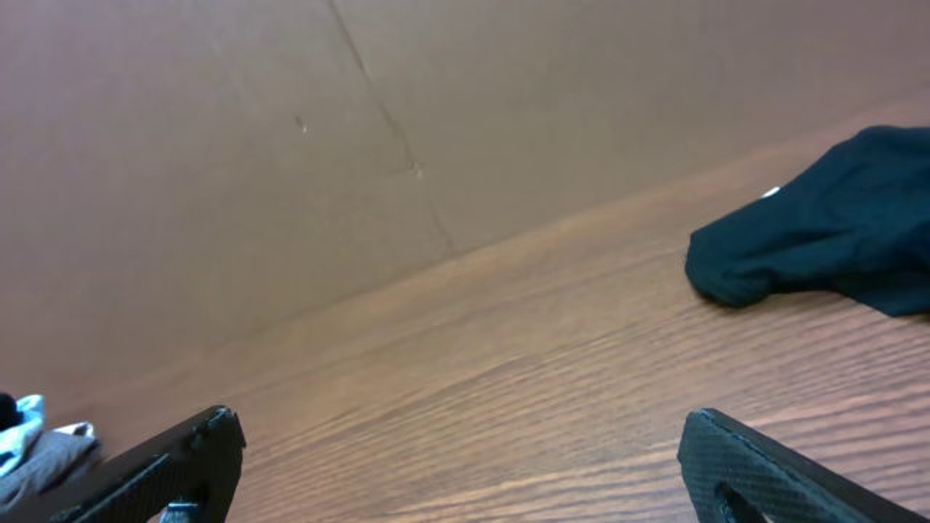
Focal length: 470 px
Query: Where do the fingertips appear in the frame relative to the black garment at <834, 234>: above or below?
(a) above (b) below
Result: b
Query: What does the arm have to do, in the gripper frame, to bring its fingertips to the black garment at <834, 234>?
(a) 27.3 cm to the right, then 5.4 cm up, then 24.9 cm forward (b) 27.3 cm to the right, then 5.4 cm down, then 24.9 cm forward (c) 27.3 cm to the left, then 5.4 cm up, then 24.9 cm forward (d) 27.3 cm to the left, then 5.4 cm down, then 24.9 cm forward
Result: b
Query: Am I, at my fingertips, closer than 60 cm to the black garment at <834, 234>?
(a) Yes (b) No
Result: a
